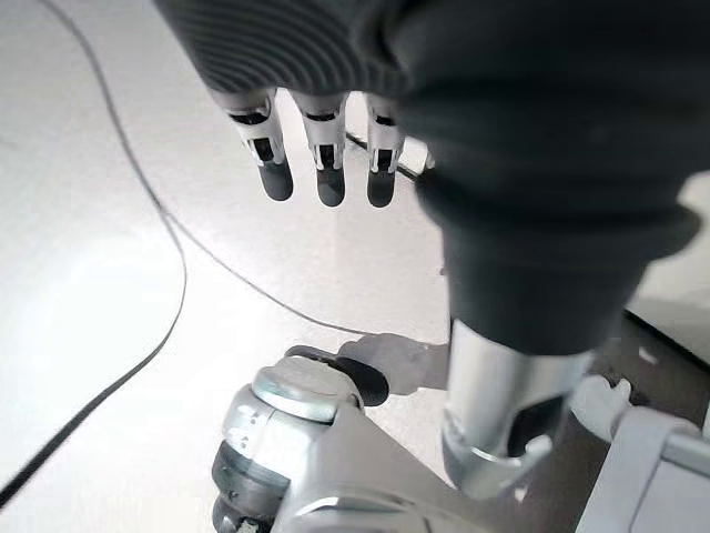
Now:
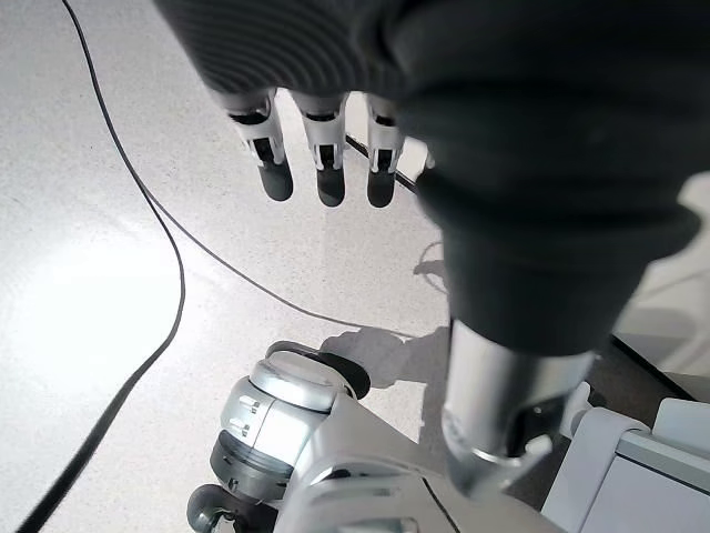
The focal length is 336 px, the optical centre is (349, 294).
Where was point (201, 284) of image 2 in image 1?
[212, 289]
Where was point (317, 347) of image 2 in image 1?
[334, 351]
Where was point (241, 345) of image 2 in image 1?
[253, 349]
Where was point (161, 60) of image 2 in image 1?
[167, 68]
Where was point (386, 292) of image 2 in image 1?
[401, 290]
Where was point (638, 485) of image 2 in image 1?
[688, 493]
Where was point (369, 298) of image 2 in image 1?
[383, 296]
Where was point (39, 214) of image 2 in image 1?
[55, 227]
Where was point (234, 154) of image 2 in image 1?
[241, 157]
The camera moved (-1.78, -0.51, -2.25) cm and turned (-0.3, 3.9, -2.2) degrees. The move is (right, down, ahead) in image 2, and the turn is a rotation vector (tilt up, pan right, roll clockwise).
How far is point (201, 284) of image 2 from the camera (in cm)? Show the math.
In image 1: (212, 289)
Lens distortion: small
Corrected for the turn = (212, 289) rotated by (0.3, -3.9, 2.2) degrees = (185, 281)
Disparity in x = 185 - 201 = -16 px
Pixels from centre = 185 - 349 = -164 px
Depth = (focal length * move right - pixels from centre * move ahead) / disparity = (336 * (-1.78) - (-164) * (-2.25)) / (-16) = (-598.08 - 369) / (-16) = -967.08 / (-16) = 60.4 cm
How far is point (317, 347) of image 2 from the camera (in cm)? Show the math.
In image 1: (334, 351)
Lens distortion: small
Corrected for the turn = (334, 351) rotated by (0.3, -3.9, 2.2) degrees = (309, 348)
Disparity in x = 309 - 317 = -8 px, too small to triangulate
Depth: about 61.8 cm
